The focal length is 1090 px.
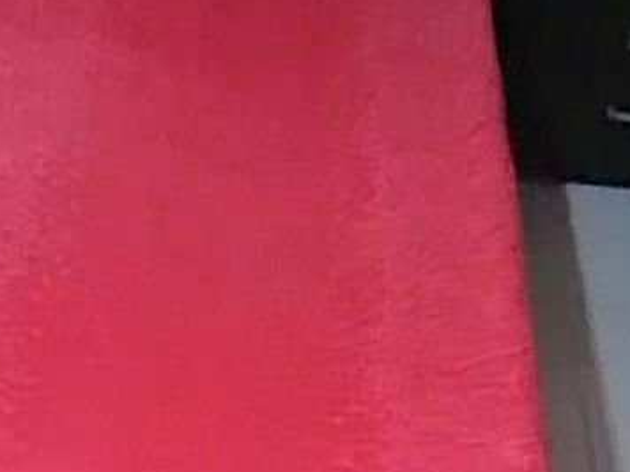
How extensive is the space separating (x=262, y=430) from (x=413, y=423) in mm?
112

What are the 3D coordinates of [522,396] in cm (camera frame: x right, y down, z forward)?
(16.1, 12.4, 84.1)

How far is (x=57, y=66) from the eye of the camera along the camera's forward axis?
1166 mm

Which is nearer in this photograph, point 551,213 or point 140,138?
point 140,138

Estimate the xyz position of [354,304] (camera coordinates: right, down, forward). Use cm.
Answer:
(3.3, 5.6, 90.0)

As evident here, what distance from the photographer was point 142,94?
1.182 metres

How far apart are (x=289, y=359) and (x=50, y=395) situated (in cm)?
17.6

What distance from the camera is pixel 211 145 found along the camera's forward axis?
3.540ft

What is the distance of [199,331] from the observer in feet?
2.885

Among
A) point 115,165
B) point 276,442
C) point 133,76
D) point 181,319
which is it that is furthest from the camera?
point 133,76

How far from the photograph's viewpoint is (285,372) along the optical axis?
84.5cm

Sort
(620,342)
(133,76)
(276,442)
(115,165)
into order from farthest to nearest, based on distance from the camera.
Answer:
(620,342) > (133,76) > (115,165) > (276,442)

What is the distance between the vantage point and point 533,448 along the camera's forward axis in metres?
0.804

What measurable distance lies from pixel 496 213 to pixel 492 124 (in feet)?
0.513

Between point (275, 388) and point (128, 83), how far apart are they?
1.581 ft

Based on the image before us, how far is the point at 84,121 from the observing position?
1.107 metres

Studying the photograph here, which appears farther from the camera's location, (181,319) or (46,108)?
(46,108)

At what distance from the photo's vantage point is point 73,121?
1110 millimetres

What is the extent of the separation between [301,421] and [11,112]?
0.485 metres

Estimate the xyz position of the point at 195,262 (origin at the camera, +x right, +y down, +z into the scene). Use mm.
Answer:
(-99, 21, 922)

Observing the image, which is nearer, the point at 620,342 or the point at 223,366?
the point at 223,366

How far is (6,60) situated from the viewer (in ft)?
3.767

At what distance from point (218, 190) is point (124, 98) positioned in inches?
7.51
